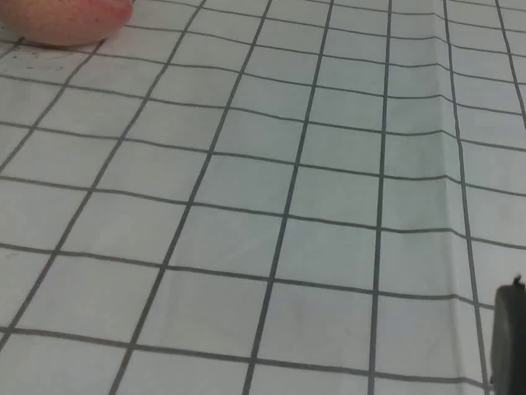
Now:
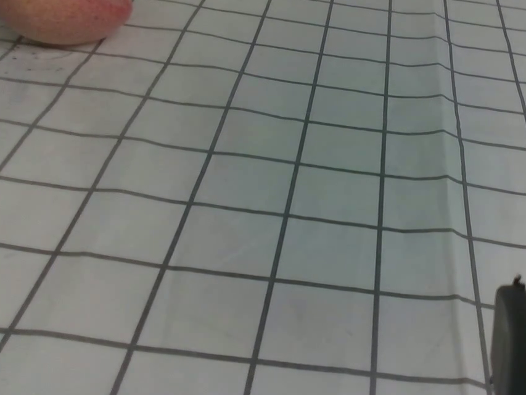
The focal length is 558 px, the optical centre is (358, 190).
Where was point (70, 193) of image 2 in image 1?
[70, 192]
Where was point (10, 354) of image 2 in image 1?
[10, 354]
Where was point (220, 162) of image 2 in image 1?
[220, 162]
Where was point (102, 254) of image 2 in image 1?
[102, 254]
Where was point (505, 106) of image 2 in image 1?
[504, 107]
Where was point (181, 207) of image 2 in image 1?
[181, 207]
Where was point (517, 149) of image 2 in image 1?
[516, 150]
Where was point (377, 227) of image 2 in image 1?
[376, 227]
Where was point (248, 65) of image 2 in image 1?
[248, 65]
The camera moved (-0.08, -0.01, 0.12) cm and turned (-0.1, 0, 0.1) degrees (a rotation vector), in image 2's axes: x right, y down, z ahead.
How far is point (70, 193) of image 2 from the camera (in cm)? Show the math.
Match in image 1: (70, 192)
Lens distortion: small
With the camera's turn undone = (70, 192) rotated by (0.1, 0, -0.1) degrees = (70, 192)
Shift in y = 192 − 193 = -1 px, too small to triangulate
Depth ≈ 27.9 cm
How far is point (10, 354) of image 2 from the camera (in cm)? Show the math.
Match in image 1: (10, 354)
Lens distortion: small
With the camera's turn undone = (10, 354) rotated by (0.1, 0, -0.1) degrees = (10, 354)
Shift in x = 10 − 10 = 0 px, too small to triangulate
Depth ≈ 21.8 cm
